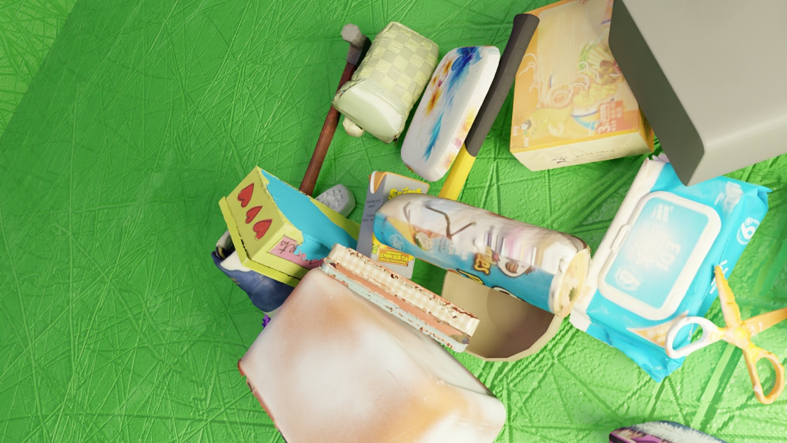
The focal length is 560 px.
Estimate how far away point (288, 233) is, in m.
0.70
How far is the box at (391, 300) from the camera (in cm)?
62.2
